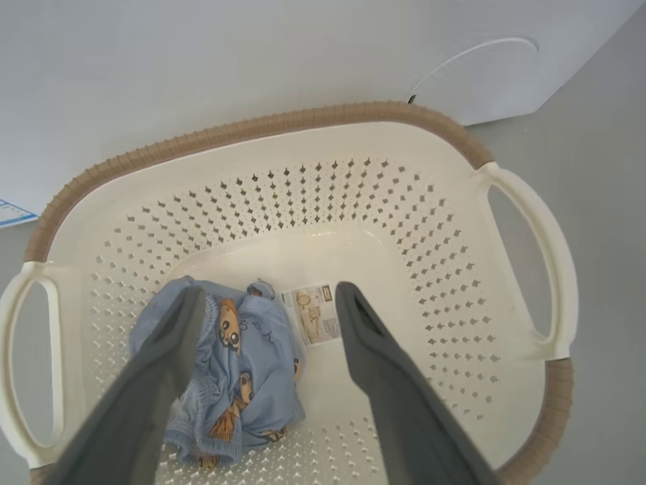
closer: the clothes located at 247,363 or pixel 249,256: The clothes located at 247,363.
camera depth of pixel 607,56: 408 mm.
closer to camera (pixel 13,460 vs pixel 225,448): Pixel 225,448.
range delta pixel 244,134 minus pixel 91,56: 60 mm.
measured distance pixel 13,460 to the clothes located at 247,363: 231 mm.
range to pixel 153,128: 209 mm.
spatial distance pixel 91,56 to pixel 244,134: 91 mm.
